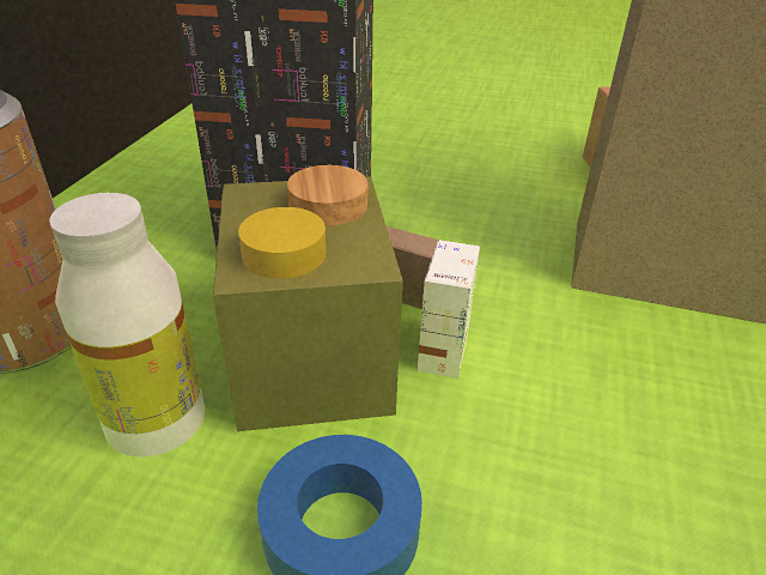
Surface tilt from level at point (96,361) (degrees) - 90 degrees
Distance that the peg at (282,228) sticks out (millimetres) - 12 mm
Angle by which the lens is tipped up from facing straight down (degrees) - 53 degrees
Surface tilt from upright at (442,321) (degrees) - 0 degrees
